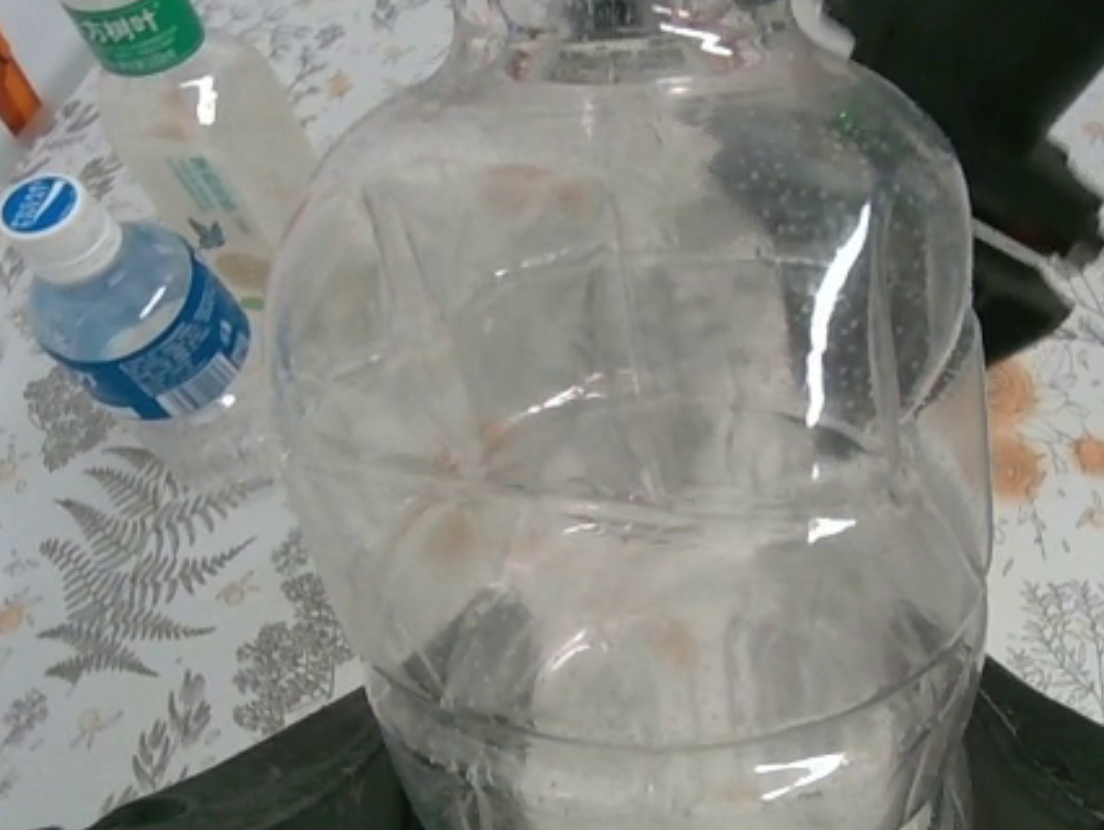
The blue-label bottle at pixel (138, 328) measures 62 mm across.
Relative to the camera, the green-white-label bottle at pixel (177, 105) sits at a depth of 389 mm.
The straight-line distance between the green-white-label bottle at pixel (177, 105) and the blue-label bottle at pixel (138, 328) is 95 mm.
